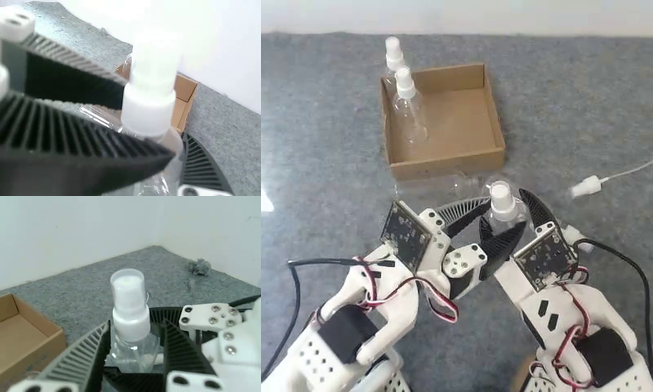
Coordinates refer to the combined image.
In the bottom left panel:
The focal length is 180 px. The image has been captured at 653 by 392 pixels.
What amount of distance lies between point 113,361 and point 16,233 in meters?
0.430

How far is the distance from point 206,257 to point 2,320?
0.689 metres

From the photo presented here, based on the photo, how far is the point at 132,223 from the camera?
680 mm

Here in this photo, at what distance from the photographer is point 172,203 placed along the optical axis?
72.2 centimetres

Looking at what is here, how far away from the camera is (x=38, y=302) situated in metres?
0.432

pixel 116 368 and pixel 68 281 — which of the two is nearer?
pixel 116 368

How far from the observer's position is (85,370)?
0.274ft

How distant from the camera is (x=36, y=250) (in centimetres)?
47.9

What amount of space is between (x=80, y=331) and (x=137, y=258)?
0.417 meters

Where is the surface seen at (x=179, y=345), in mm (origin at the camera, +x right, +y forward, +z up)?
(28, 103, -28)

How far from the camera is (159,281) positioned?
570mm

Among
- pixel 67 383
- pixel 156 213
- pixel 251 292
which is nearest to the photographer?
pixel 67 383

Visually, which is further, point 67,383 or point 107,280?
point 107,280

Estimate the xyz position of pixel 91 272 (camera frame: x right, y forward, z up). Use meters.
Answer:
(-0.123, 0.577, 0.071)

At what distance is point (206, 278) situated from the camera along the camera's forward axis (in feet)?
2.036

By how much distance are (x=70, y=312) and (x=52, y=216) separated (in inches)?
9.95

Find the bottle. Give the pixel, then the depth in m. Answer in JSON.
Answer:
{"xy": [132, 349], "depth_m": 0.136}

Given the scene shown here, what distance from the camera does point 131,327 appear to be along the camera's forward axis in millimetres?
122
